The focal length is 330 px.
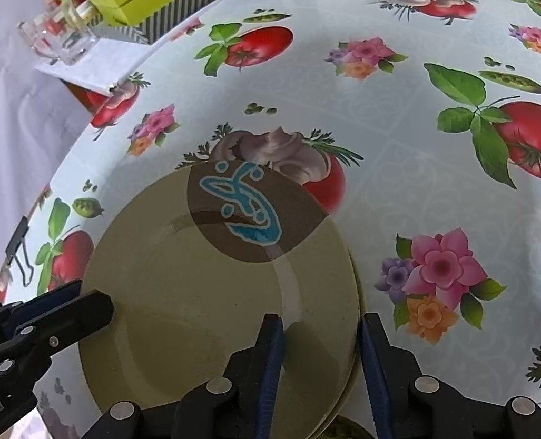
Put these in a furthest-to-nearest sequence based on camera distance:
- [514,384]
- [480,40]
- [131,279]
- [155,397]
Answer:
1. [480,40]
2. [131,279]
3. [155,397]
4. [514,384]

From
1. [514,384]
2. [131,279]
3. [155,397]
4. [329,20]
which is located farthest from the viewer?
[329,20]

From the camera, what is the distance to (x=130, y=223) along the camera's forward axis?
0.549 ft

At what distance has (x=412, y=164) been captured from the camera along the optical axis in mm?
165

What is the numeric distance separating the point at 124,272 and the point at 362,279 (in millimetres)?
123

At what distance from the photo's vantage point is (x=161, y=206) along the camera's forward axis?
166 millimetres

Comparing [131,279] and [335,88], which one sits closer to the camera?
[131,279]

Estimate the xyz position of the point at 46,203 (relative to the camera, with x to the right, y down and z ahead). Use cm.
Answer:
(-23.9, -2.1, 28.2)

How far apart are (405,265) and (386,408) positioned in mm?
89

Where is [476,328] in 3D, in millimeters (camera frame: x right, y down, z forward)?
(91, 49, 117)

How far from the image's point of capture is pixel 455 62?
0.627 ft

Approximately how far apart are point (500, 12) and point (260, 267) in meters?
0.327

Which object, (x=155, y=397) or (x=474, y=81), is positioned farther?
(x=474, y=81)

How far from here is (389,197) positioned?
16.1 cm

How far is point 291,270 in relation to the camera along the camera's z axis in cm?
12.9

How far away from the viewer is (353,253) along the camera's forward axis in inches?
6.05

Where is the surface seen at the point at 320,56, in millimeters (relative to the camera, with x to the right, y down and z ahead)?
(35, -131, 233)

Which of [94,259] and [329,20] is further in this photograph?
[329,20]

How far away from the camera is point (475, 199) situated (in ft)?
0.471

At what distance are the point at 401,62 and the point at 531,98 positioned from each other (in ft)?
0.327

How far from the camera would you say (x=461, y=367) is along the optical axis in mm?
112

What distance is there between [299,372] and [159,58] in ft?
1.138

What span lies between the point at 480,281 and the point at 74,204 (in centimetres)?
31.2
